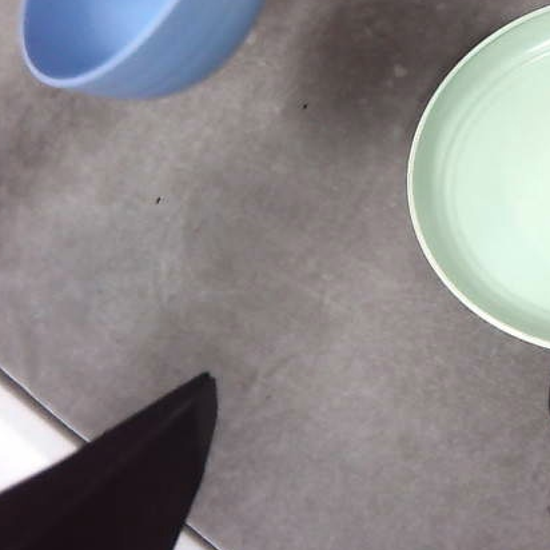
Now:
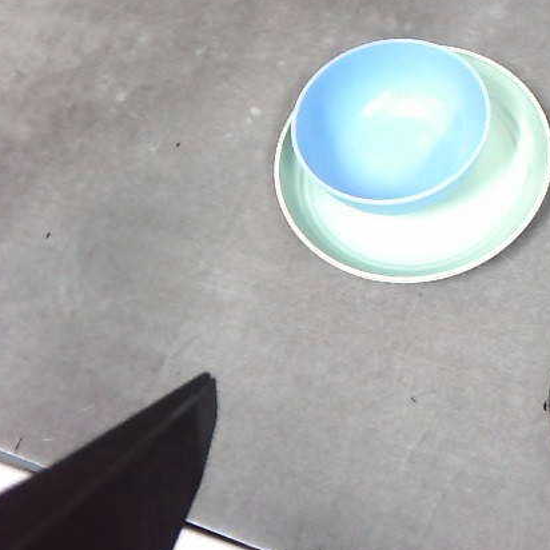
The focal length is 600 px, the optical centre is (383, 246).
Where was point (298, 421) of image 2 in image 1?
[396, 496]
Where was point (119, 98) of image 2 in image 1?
[248, 39]
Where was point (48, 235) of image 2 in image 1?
[158, 201]
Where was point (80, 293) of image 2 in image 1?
[181, 275]
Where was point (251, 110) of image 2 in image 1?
[395, 68]
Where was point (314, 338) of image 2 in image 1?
[430, 390]
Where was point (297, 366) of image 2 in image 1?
[404, 423]
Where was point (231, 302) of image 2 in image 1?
[338, 320]
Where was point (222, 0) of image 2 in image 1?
out of view
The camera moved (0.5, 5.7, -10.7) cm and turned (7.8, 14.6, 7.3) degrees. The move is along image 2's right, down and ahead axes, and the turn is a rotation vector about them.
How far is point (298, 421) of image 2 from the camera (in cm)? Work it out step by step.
Same point in image 1: (396, 496)
Lens distortion: small
Without the rotation = (396, 496) rotated by (-7.8, -14.6, -7.3) degrees = (277, 611)
Parallax in y = 611 − 421 = 190 px
Pixels from centre = 611 − 246 = 365 px
Depth = (focal length × move down − pixels from centre × move ahead) / parallax = (600 × 5.7 − 365 × (-10.7)) / 190 = (3420 − (-3905.5)) / 190 = 7325.5 / 190 = 38.6 cm
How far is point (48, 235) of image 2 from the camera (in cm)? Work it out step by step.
Same point in image 1: (158, 201)
Lens distortion: small
Without the rotation = (158, 201) rotated by (-7.8, -14.6, -7.3) degrees = (-39, 327)
Parallax in y = 327 − 235 = 92 px
Pixels from centre = 327 − 246 = 81 px
Depth = (focal length × move down − pixels from centre × move ahead) / parallax = (600 × 5.7 − 81 × (-10.7)) / 92 = (3420 − (-866.7)) / 92 = 4286.7 / 92 = 46.6 cm
